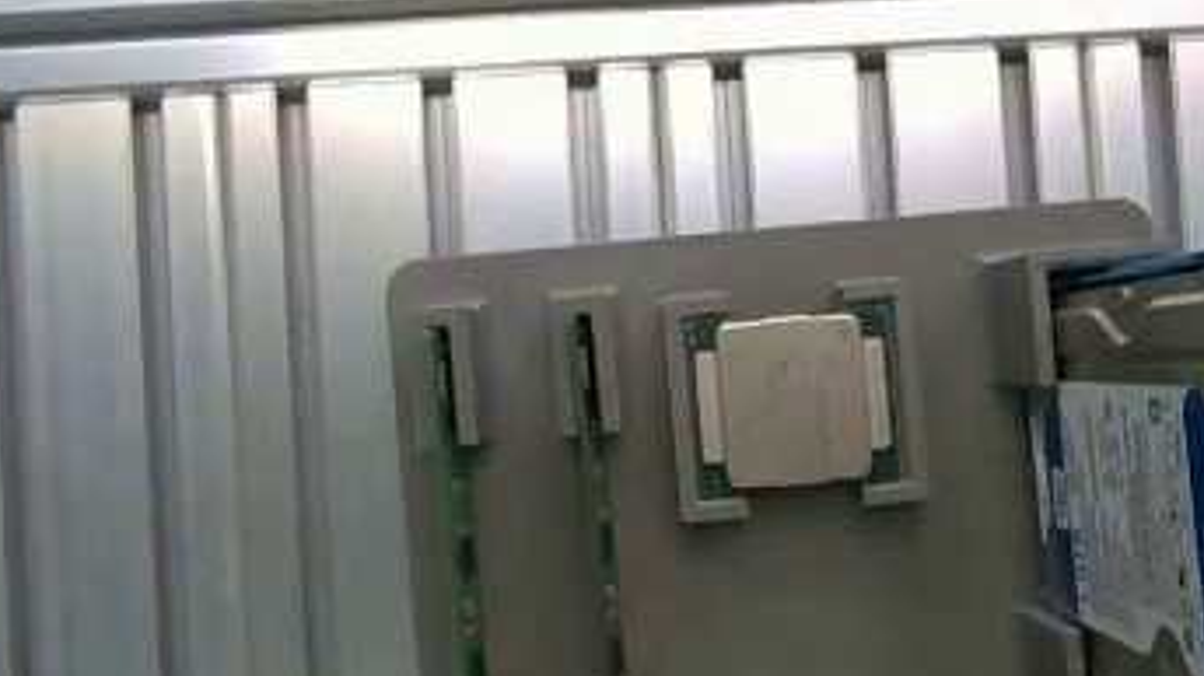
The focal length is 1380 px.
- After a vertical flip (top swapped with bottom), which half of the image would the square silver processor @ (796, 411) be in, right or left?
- Right.
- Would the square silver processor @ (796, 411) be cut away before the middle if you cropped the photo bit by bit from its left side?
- No.
